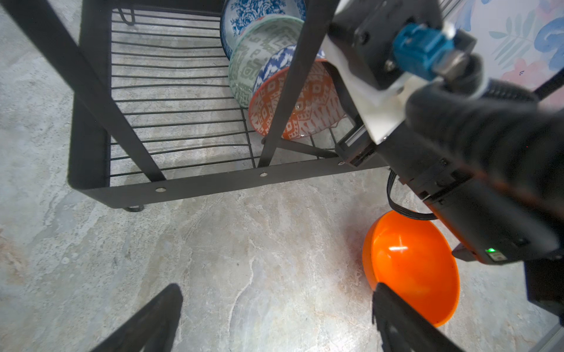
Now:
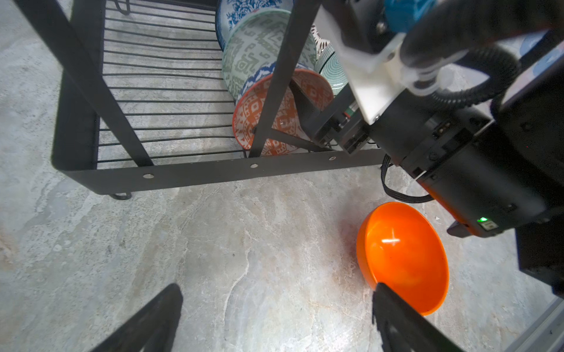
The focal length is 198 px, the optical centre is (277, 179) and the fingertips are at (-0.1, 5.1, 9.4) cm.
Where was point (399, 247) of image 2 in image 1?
[407, 255]
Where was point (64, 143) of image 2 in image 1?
[79, 161]
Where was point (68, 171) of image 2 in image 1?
[85, 190]
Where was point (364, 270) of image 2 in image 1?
[371, 280]
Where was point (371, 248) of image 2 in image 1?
[377, 255]
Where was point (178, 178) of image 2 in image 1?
[190, 191]
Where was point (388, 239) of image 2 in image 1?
[395, 246]
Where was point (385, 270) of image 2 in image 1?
[393, 279]
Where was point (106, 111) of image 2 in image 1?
[113, 126]
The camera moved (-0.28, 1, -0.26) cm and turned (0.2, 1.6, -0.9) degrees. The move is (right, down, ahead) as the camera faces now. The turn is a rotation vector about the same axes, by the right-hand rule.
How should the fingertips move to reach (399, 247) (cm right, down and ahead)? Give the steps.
In image 1: (407, 255)
Lens distortion: small
With the camera's turn undone = (407, 255) rotated by (-0.2, -1.6, 0.9) degrees = (398, 256)
Shift in y = 256 − 247 = 9 px, too small to triangulate
Estimated depth ≈ 25.5 cm
Right of the camera ≈ 15.8 cm
Down from the camera ≈ 8.2 cm
Offset = (right, down, depth) − fingertips = (15.8, 8.2, 25.5) − (-0.1, 5.1, 9.4) = (15.9, 3.1, 16.1) cm
Between the fingers? no
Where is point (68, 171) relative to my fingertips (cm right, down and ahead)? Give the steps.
In image 1: (85, 190)
Lens distortion: small, but non-square pixels can throw off triangulation
Estimated depth ≈ 15.1 cm
Right of the camera = (x − centre x) × depth ÷ focal length = (68 − 277) × 15.1 ÷ 198 = -15.9 cm
Down from the camera = (y − centre y) × depth ÷ focal length = (171 − 179) × 15.1 ÷ 198 = -0.6 cm
Offset = (right, down, depth) − fingertips = (-15.9, -0.6, 15.1) − (-0.1, 5.1, 9.4) = (-15.8, -5.7, 5.7) cm
Between the fingers? no
